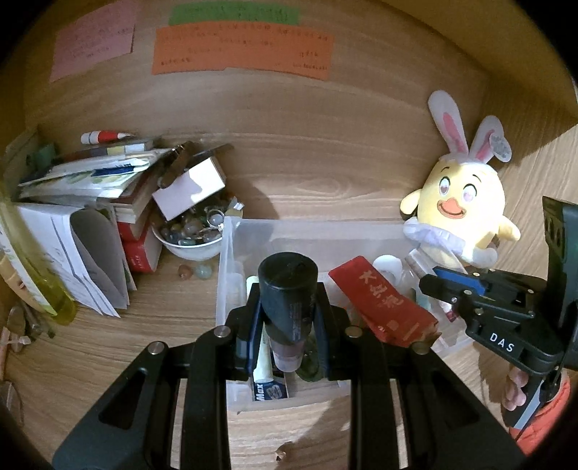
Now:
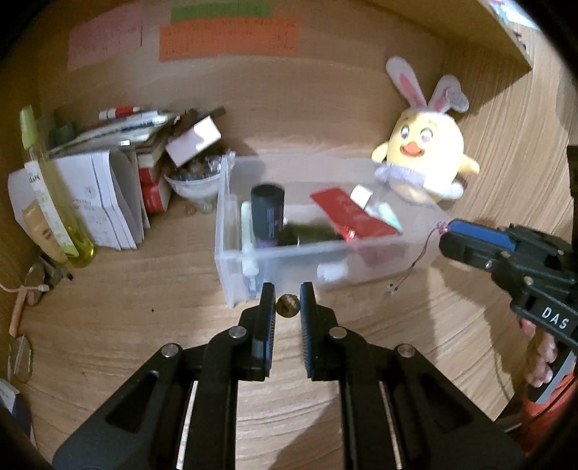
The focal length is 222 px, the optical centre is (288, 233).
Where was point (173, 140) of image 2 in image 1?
[162, 187]
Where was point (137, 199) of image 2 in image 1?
[118, 259]
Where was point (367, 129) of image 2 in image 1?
[401, 175]
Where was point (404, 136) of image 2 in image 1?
[443, 190]
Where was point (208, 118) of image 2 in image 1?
[208, 160]
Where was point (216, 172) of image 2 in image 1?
[218, 231]
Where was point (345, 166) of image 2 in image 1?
[378, 232]
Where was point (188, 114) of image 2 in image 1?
[184, 150]
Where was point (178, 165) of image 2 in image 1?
[168, 218]
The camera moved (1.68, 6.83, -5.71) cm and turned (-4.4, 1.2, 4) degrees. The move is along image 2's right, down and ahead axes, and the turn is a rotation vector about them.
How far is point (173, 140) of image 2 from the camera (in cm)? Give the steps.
Match in image 1: (162, 187)
Lens distortion: too large to triangulate
Estimated depth ≈ 24.2 cm
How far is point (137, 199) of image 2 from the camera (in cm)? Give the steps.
Match in image 1: (118, 259)
Lens distortion: too large to triangulate
Estimated depth ≈ 23.0 cm
